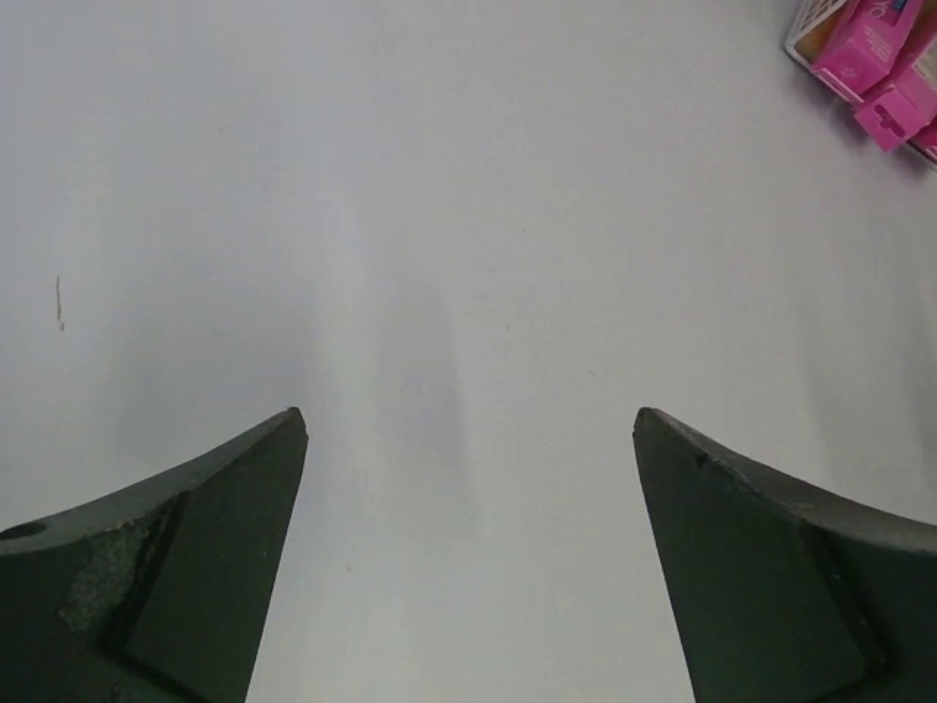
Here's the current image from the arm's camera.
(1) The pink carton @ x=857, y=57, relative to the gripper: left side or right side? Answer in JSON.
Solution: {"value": "right"}
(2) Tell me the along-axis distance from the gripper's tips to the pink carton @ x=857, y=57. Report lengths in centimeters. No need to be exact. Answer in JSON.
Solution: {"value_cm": 32}
